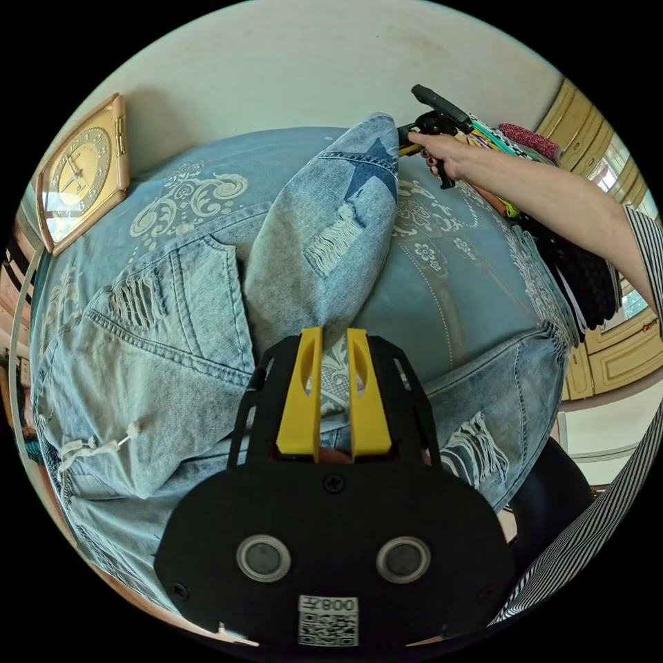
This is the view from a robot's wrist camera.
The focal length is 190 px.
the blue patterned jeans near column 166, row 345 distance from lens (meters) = 0.174
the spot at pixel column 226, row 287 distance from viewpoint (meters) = 0.200
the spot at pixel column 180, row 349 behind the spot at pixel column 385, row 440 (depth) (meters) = 0.109
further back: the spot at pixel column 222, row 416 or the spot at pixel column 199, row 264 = spot at pixel column 199, row 264
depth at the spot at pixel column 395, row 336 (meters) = 0.226
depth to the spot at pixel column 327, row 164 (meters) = 0.224
